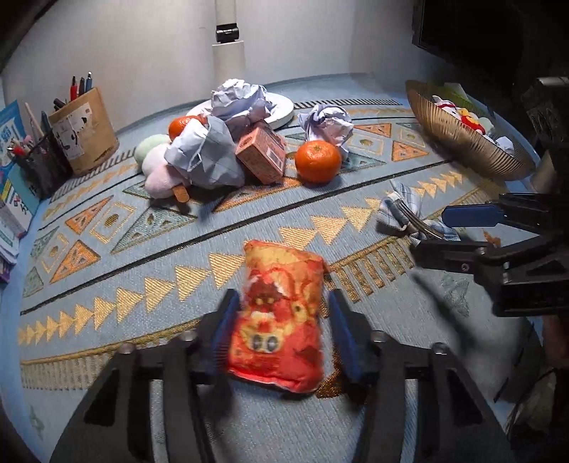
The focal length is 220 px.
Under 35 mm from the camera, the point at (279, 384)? no
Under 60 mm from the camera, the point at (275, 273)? no
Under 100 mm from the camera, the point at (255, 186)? no
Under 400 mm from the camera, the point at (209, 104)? yes
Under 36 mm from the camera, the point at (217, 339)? no
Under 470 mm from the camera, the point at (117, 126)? yes
